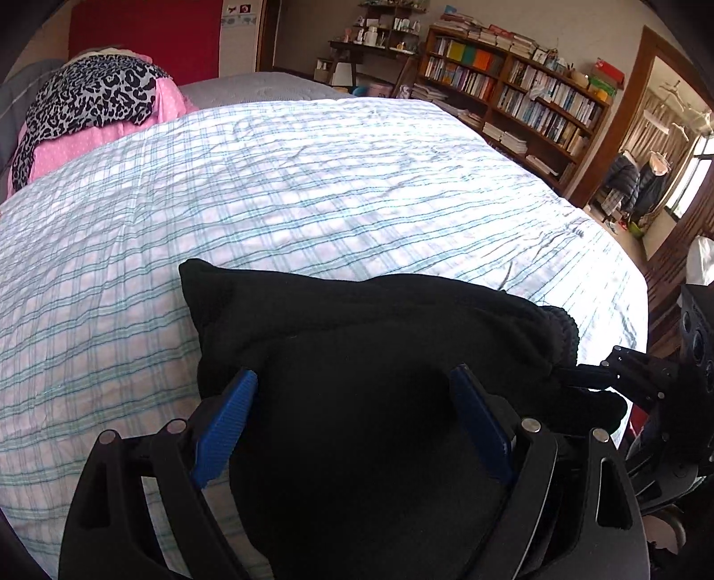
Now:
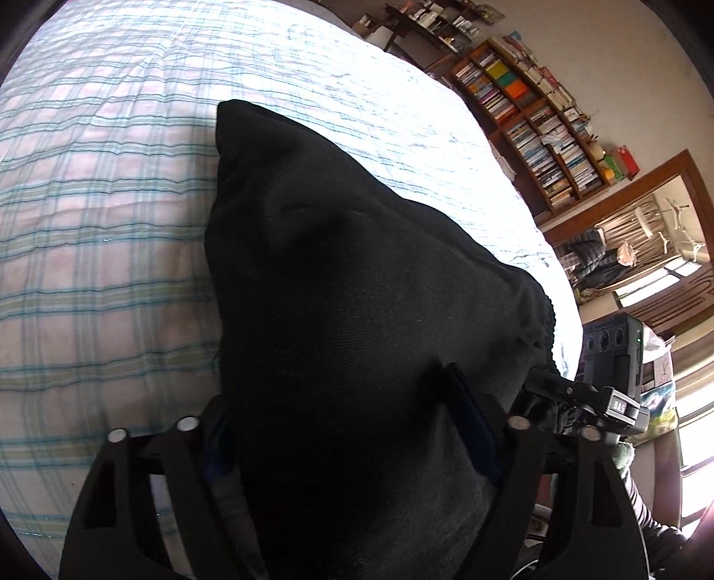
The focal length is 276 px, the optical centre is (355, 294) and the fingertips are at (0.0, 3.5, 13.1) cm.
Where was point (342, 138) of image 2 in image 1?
[307, 230]
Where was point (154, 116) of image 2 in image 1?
[142, 291]
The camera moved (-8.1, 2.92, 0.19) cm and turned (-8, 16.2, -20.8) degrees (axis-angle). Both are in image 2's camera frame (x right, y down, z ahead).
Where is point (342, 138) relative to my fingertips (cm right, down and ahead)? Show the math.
In image 1: (307, 230)
Lens distortion: large, but it has little effect on this depth
Corrected for the turn = (307, 230) rotated by (8, -16.2, 20.8) degrees = (255, 151)
Shift in x = 255 - 342 = -87 px
Pixels from centre = 255 - 355 = -100 px
Depth = (focal length * move right - pixels from centre * move ahead) / shift = (276 * (-8.1) - (-100) * 0.19) / (-87) = (-2235.6 - (-19)) / (-87) = -2216.6 / (-87) = 25.5 cm
Right of the camera ~ -1.4 cm
Down from the camera ~ -16.3 cm
From the fingertips = (right, down, depth) - fingertips = (-1.4, -16.3, 25.5) - (0.0, 3.5, 13.1) = (-1.4, -19.8, 12.4) cm
Would the fingertips close on that exact spot? no
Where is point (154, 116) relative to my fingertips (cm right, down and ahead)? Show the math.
In image 1: (142, 291)
Lens distortion: large, but it has little effect on this depth
Corrected for the turn = (142, 291) rotated by (8, -16.2, 20.8) degrees = (-3, 122)
Shift in x = -3 - 154 = -157 px
Pixels from centre = -3 - 355 = -358 px
Depth = (focal length * move right - pixels from centre * move ahead) / shift = (276 * (-8.1) - (-358) * 0.19) / (-157) = (-2235.6 - (-68.02)) / (-157) = -2167.58 / (-157) = 13.8 cm
Right of the camera ~ -15.9 cm
Down from the camera ~ -14.1 cm
From the fingertips = (right, down, depth) - fingertips = (-15.9, -14.1, 13.8) - (0.0, 3.5, 13.1) = (-15.9, -17.6, 0.7) cm
Would the fingertips close on that exact spot? no
